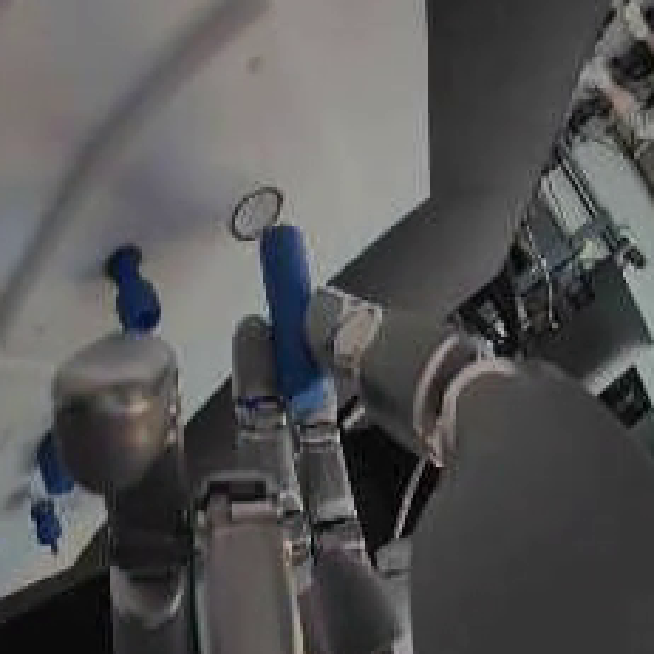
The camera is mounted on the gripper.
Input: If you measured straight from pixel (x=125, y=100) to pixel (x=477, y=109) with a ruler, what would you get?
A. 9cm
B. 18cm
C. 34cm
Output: B.
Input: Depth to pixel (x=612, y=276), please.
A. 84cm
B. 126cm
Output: B.
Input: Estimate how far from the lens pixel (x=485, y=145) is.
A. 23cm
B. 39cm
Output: A.
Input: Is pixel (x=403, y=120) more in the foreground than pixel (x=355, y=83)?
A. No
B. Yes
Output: A.
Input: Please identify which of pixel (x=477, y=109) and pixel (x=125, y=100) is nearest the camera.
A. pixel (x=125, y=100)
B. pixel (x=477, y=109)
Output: A.
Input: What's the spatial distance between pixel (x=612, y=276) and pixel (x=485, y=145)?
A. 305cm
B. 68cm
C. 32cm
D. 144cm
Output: D.
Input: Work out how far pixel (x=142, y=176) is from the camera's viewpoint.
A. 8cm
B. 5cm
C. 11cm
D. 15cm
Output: C.
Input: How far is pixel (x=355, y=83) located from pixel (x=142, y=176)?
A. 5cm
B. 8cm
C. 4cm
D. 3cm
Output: B.
